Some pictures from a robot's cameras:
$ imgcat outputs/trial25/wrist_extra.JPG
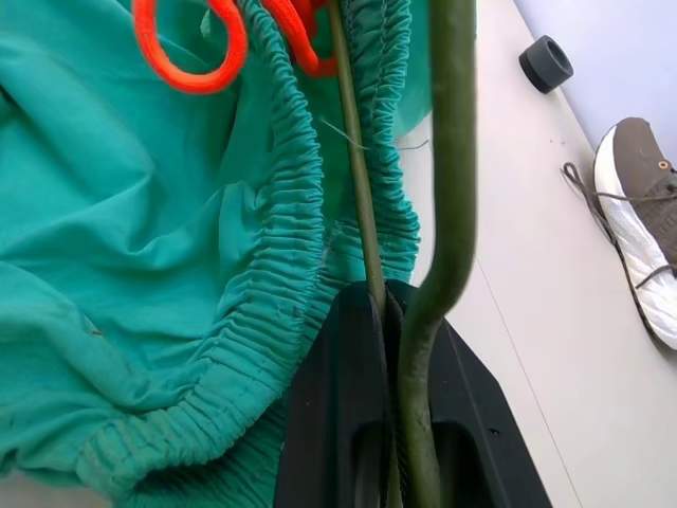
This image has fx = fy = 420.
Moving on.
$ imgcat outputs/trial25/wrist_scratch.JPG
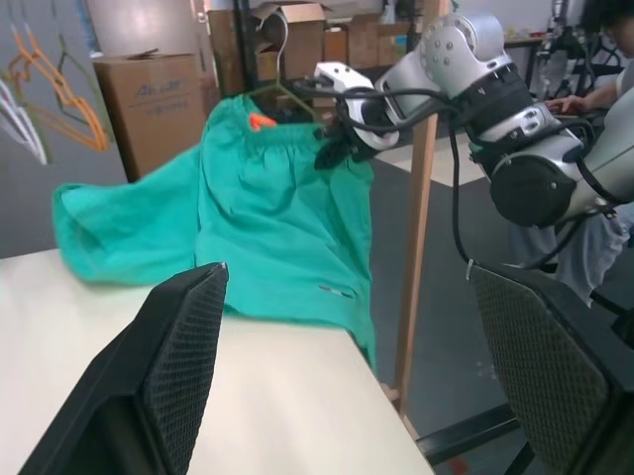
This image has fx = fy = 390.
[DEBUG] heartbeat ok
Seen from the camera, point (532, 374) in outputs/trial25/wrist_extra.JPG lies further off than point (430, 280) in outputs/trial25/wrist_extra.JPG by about 22 centimetres.
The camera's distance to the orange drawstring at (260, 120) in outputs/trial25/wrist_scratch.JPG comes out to 48 centimetres.
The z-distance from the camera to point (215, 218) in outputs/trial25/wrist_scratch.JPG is 47 centimetres.
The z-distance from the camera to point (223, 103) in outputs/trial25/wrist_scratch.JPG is 48 centimetres.
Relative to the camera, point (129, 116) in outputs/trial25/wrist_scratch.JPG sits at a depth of 106 centimetres.
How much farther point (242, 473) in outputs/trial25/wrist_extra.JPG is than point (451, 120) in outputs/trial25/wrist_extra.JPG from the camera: 3 centimetres.
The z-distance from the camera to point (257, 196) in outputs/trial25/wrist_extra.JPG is 10 centimetres.
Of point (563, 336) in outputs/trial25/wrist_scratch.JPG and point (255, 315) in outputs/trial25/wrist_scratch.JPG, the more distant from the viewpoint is point (255, 315) in outputs/trial25/wrist_scratch.JPG.
